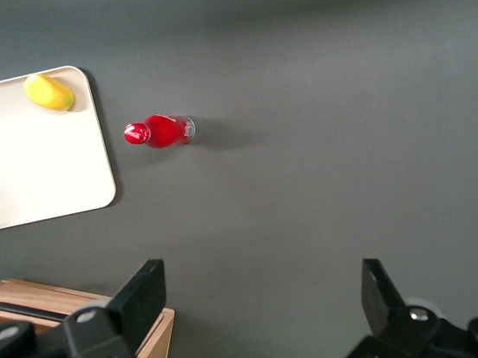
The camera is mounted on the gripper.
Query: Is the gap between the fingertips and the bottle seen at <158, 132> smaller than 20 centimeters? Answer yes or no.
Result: no
